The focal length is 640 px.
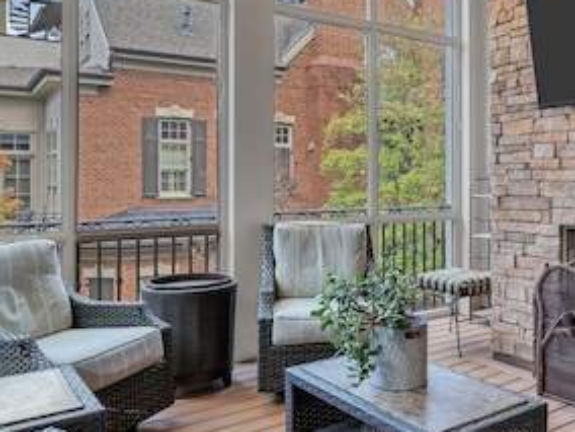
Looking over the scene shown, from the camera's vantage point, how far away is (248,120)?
4414 millimetres

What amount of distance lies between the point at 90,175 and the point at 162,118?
58cm

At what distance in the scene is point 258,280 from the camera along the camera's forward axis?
455cm

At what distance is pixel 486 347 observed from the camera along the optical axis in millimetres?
4461

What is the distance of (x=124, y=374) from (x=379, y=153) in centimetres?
286

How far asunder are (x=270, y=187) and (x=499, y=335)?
1848mm

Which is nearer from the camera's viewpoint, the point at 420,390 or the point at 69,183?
the point at 420,390

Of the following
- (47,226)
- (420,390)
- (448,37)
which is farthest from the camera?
(448,37)

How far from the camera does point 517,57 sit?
3.88 meters

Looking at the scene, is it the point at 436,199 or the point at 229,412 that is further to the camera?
the point at 436,199

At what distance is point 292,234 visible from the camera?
13.7 ft

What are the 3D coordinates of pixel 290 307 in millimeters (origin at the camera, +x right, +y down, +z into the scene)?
(39, 516, 3754)

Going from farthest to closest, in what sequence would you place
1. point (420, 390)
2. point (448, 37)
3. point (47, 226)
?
point (448, 37) > point (47, 226) > point (420, 390)

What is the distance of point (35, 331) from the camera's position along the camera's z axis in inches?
133

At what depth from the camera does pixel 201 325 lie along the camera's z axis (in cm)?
378

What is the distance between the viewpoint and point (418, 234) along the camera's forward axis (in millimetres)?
5476

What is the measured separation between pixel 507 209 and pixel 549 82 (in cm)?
87

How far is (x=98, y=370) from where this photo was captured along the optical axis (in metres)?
2.95

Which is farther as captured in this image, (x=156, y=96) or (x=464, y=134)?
(x=464, y=134)

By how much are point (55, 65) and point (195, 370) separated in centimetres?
196

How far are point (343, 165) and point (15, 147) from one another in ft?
7.42

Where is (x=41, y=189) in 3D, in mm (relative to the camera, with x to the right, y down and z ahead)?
(-1399, -167, 3998)

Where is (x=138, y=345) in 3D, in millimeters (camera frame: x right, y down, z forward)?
(-661, 589, 3140)
